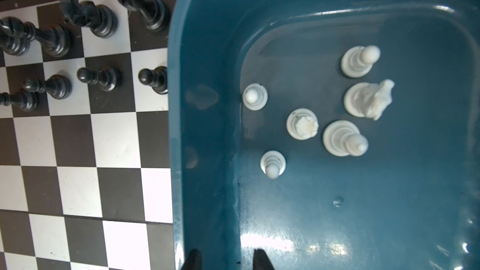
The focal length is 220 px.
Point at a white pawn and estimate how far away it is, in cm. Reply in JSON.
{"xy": [360, 56], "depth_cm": 11.0}
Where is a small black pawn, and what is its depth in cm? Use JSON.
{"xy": [107, 76], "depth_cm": 13.3}
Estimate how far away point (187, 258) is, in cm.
8.6
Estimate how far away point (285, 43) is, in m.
0.131
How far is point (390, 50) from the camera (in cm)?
12.0
